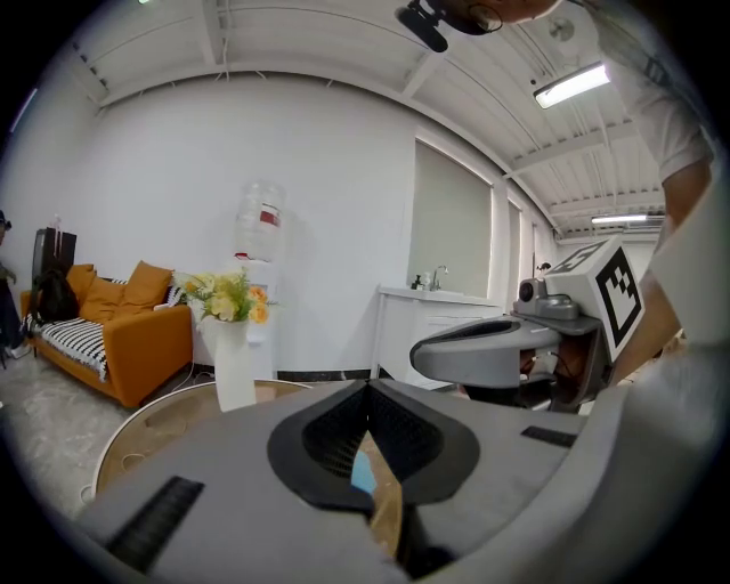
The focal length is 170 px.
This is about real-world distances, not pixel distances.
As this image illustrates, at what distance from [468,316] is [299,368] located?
129.8 centimetres

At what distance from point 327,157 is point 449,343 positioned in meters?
1.58

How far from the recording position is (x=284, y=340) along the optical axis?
1166 millimetres

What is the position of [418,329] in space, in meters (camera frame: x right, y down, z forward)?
(0.291, 0.203, 0.942)

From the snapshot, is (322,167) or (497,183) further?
(497,183)

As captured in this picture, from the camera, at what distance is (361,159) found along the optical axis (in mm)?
1253

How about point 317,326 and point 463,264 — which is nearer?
point 317,326

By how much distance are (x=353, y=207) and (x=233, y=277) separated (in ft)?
3.83

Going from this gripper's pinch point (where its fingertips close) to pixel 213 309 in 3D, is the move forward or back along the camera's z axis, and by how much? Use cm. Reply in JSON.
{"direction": "forward", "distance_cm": 16.2}

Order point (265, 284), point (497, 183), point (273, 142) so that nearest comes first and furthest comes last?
1. point (265, 284)
2. point (273, 142)
3. point (497, 183)

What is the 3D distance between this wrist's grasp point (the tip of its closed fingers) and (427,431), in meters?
0.06

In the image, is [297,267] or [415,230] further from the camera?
[415,230]

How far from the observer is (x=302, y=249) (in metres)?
1.17

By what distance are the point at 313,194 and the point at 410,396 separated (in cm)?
140.0

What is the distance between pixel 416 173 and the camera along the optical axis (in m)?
1.58

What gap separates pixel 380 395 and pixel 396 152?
191.0 centimetres

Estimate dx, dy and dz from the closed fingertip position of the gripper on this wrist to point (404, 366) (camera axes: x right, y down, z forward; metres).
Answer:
(0.223, 0.395, 0.882)

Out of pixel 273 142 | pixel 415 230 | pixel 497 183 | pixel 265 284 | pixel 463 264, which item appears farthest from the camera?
pixel 497 183

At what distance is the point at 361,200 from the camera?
1.28 metres

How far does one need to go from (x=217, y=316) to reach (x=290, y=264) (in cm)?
92.2

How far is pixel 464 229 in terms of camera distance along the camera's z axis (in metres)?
1.85

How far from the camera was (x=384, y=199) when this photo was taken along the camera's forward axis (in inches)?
53.22

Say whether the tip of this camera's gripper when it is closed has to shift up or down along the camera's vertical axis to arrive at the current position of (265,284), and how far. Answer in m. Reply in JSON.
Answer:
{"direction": "up", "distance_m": 0.098}

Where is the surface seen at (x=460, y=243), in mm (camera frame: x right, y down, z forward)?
(1091, -579, 1827)

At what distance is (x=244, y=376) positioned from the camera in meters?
0.33

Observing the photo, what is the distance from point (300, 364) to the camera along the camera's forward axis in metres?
1.22

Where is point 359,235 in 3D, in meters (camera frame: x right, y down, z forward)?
(-0.050, -0.448, 1.300)
